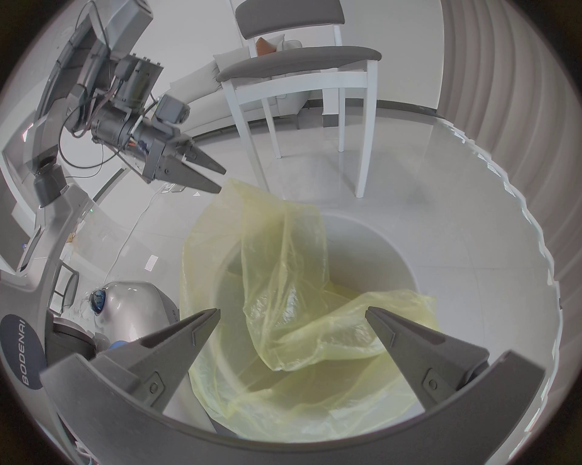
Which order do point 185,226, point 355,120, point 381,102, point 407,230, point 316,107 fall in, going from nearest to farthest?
point 407,230, point 185,226, point 355,120, point 381,102, point 316,107

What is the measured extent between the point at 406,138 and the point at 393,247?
1.098m

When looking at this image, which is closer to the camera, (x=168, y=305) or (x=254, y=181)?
(x=168, y=305)

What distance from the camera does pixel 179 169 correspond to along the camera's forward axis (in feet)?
0.458

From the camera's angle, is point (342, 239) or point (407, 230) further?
point (407, 230)

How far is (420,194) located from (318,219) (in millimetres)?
572

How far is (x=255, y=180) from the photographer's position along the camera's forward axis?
0.715 metres

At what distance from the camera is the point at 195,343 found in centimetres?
6.1

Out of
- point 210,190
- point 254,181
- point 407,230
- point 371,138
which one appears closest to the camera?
point 210,190

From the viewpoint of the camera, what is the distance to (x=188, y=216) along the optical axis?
2.150 feet

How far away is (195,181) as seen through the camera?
153 millimetres

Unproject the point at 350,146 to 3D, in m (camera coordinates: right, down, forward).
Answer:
(0.331, -0.480, 0.775)

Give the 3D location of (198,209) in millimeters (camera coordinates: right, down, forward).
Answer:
(-434, -111, 672)

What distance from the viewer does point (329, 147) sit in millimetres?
796

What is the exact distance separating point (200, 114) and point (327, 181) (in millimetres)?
1251

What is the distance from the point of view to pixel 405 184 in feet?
1.764

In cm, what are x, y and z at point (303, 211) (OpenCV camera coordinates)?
(1.6, -2.8, 19.9)

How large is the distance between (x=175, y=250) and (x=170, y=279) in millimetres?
129

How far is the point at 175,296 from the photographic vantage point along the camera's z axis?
425mm

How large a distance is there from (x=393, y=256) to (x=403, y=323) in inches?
4.64

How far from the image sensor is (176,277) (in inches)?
18.55

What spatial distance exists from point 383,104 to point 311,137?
1162 millimetres

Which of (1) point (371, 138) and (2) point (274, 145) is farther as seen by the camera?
(2) point (274, 145)
